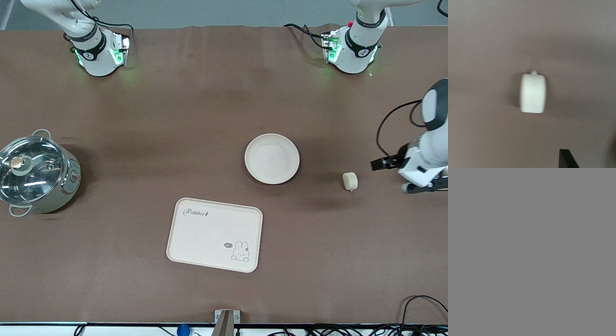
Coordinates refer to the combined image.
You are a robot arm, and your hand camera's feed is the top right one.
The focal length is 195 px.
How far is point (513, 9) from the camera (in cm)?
28.6
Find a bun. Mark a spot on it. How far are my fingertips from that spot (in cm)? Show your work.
Where the fingertips would meet: pixel (501, 160), depth: about 16.4 cm
Bun: pixel (532, 93), depth: about 29.1 cm
Forward = object depth - fingertip depth = 29.1 - 16.4 = 12.7 cm
Right of the fingertips: about 3.8 cm
Down from the fingertips: about -5.3 cm
Total distance = sqrt(forward^2 + right^2 + down^2) = sqrt(12.7^2 + 3.8^2 + (-5.3)^2) = 14.3 cm
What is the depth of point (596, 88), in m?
0.323
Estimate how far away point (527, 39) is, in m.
0.301
